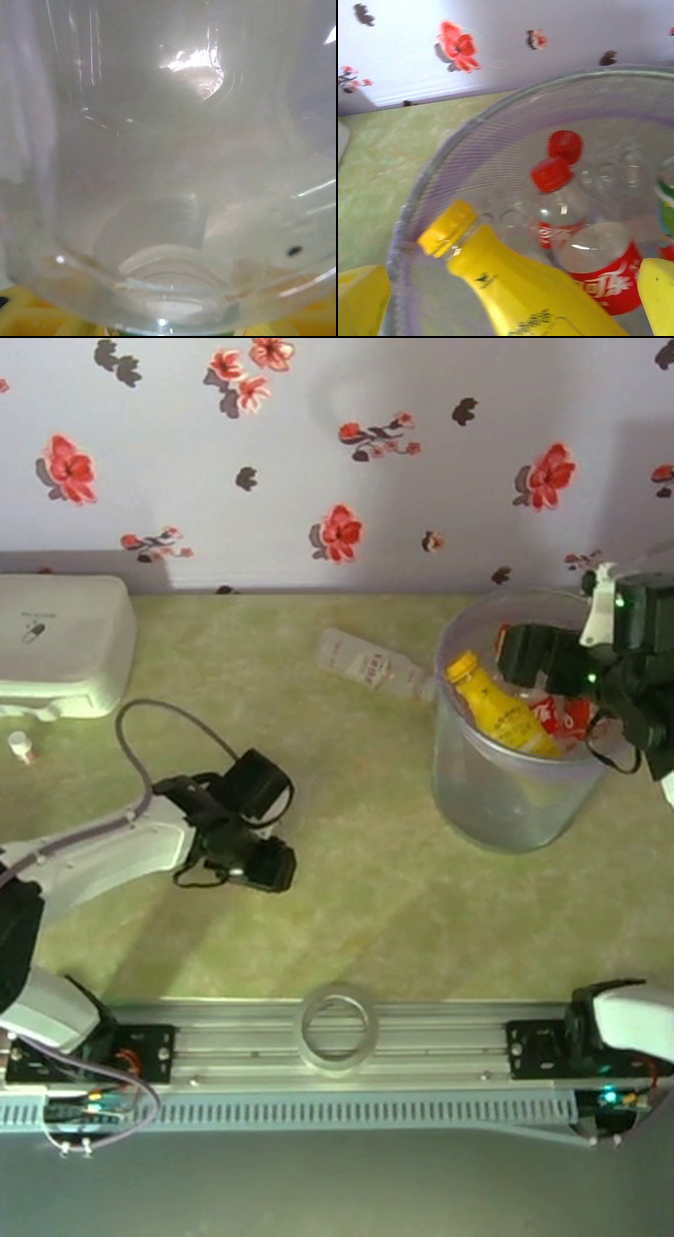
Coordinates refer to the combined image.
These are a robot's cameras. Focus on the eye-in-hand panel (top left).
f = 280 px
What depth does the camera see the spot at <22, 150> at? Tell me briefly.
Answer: 0.140 metres or so.
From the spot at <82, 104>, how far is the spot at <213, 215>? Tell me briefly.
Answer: About 0.091 metres, straight-line.
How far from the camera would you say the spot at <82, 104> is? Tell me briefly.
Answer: Close to 0.139 metres.
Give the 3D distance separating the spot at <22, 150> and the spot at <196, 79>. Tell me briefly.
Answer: I'd say 0.097 metres.
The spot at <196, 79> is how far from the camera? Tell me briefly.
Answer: The depth is 0.144 metres.
